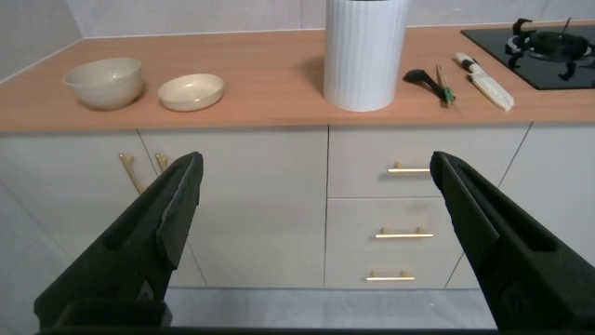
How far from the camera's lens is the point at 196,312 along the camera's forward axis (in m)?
1.065

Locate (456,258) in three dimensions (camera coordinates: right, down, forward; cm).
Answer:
(45.2, 25.4, 87.6)

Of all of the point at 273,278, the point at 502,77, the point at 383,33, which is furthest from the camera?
the point at 273,278

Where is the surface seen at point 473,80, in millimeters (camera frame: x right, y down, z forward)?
(370, -187, 643)

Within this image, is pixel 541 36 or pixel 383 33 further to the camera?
pixel 541 36

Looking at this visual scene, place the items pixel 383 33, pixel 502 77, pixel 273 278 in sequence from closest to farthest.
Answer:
pixel 383 33
pixel 502 77
pixel 273 278

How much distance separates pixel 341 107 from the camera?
22.37 inches

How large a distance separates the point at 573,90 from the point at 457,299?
710mm

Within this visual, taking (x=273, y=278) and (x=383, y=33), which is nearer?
(x=383, y=33)

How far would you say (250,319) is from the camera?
40.55 inches

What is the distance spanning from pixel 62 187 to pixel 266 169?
1.602 feet

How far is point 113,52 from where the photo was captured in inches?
34.92

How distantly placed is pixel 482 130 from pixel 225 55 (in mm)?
644

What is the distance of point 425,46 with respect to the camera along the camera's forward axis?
0.817m

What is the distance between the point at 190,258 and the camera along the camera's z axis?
0.896 metres

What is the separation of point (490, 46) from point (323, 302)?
90.7cm

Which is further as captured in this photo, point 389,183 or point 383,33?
point 389,183

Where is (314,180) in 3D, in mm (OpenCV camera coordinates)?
(37, 24, 669)

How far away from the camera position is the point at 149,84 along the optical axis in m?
0.691

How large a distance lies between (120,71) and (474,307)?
3.954 ft

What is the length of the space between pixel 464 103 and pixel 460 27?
1.712 ft

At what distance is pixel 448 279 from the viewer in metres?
0.951

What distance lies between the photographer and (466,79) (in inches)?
26.12
